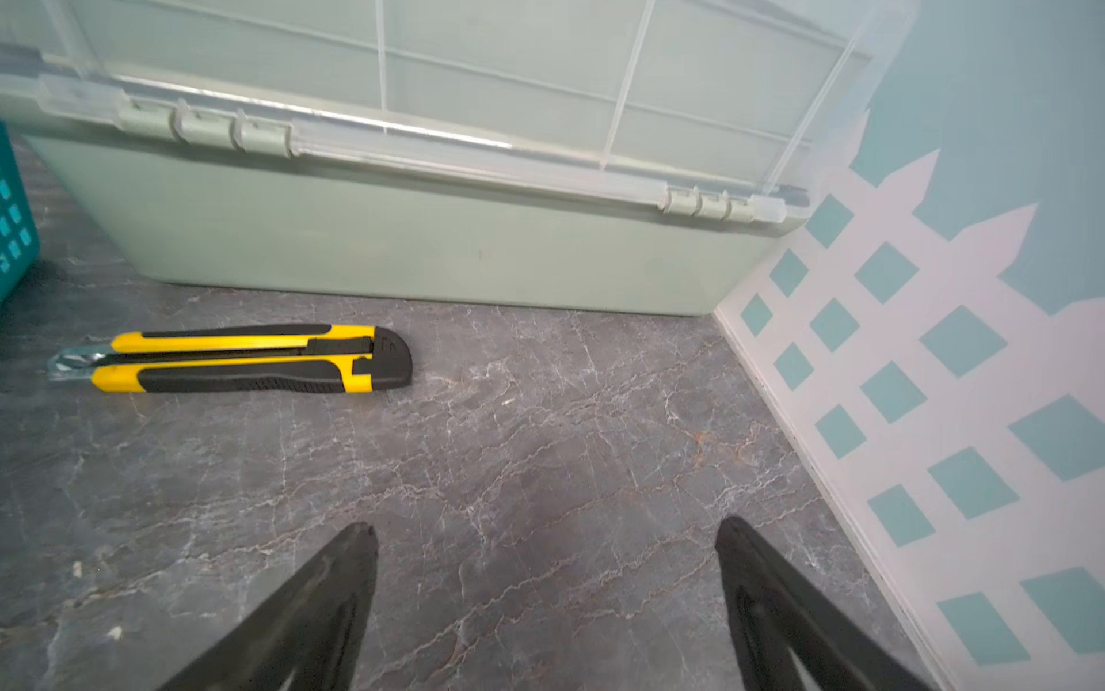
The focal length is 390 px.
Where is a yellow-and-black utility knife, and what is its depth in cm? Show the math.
Pixel: (239, 358)
Opposite edges: (230, 327), (230, 391)
Size in the image = 391 - 327 = 64 px
Actual size ≈ 3.3 cm
Distance = focal length * actual size / size in the image = 390 * 3.3 / 64 = 20.1 cm
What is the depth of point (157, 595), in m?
0.147
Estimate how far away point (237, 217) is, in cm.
20.2
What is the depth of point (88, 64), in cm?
15.6
